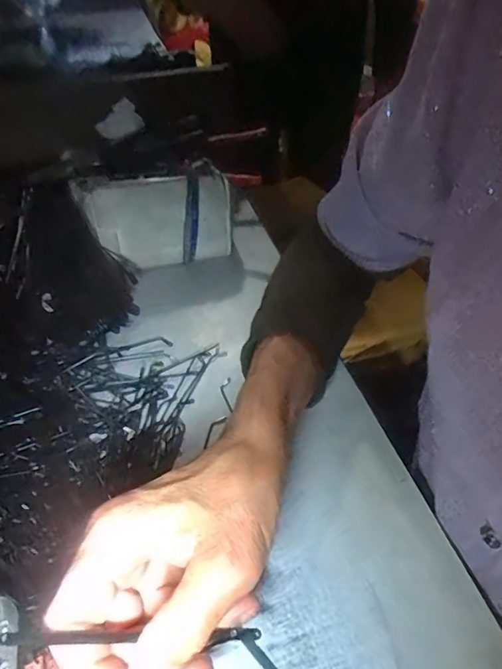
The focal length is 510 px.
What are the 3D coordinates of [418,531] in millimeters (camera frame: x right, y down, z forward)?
(93, 109, 281)

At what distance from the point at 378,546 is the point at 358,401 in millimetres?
98

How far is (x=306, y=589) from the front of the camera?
0.855ft

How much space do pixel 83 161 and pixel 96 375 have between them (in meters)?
0.238

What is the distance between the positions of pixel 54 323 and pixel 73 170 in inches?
7.23

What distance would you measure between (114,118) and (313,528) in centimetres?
45.3

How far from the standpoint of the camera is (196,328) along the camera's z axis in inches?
16.11

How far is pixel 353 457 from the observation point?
1.037 feet

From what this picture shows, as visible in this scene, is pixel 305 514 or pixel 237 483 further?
pixel 305 514

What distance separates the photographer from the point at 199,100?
534mm

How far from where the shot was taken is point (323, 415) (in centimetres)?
33.2

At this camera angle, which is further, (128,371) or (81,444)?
(128,371)

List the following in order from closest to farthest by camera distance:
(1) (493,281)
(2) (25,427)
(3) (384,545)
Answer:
(1) (493,281) < (3) (384,545) < (2) (25,427)

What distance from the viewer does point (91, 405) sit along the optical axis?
1.118 feet

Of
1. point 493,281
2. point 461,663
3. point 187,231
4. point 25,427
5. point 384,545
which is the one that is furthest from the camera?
point 187,231

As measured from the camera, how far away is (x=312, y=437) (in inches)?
12.67

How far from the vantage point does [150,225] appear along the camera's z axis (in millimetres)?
444

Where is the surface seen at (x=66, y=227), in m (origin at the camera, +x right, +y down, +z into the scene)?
(-0.155, -0.089, 0.426)

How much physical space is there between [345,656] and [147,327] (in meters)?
0.263

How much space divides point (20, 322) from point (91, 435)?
0.359ft

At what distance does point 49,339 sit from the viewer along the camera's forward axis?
0.380 meters

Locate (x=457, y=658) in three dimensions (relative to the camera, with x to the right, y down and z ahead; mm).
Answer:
(96, 150, 235)

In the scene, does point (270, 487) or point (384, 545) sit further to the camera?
point (384, 545)
